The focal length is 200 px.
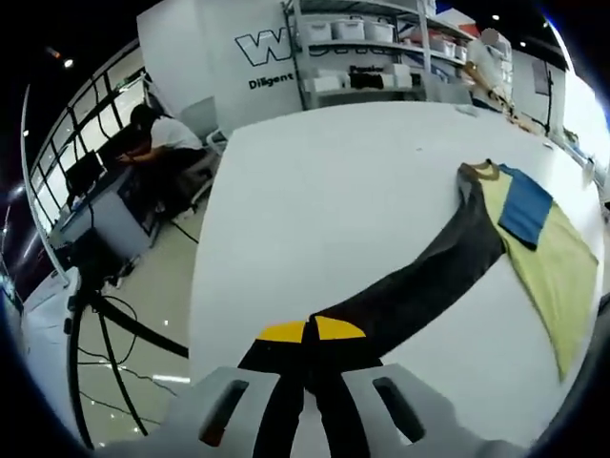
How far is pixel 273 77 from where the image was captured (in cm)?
187.8

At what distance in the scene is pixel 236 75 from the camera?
172.7 cm

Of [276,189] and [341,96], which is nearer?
[276,189]

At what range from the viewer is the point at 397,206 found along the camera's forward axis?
274mm

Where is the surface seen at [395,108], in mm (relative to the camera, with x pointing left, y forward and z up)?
(-379, 724, 535)

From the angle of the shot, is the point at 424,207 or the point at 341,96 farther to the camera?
the point at 341,96

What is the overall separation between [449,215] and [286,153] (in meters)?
0.383

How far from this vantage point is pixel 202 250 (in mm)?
276

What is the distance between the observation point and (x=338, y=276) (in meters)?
0.212

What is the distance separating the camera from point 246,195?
360 millimetres

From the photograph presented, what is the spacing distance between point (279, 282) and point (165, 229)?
1.989m

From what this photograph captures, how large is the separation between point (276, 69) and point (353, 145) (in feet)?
7.286

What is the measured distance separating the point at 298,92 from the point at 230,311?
2580 mm

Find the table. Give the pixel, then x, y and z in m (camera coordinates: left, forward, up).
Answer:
[315,191], at (-0.009, 0.332, 0.062)

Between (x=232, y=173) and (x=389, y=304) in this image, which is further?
(x=232, y=173)

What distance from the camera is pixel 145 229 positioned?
4.569ft

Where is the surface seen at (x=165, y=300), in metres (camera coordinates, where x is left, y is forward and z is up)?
(1.000, 1.078, -0.493)

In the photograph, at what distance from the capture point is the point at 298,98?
212.6 cm
